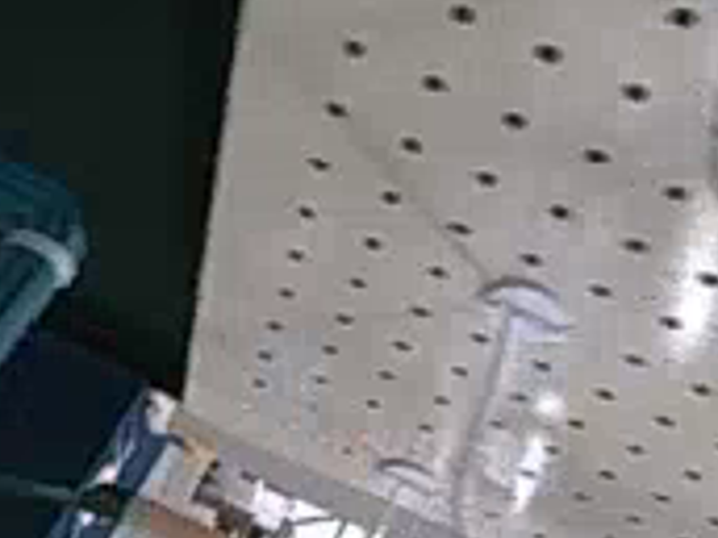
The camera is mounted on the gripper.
> Give me the range from the camera to the surface at (644, 14). Report lengths in centimetres.
25 cm
> Compute the depth of the surface at (553, 319) in camera coordinates. Report lengths in centimetres.
36 cm
> Estimate how far from the lens the surface at (139, 27) is. Report lengths in centimetres.
35 cm
> Quick one: depth of the surface at (202, 118) in centimetres?
38 cm
> i need the depth for the surface at (386, 323)
Report lengths in centimetres.
40 cm
> How far is the surface at (553, 319) located from the surface at (386, 323) in centimetres?
8 cm
> Is the surface at (68, 68) less than 80 cm out from the lens?
yes
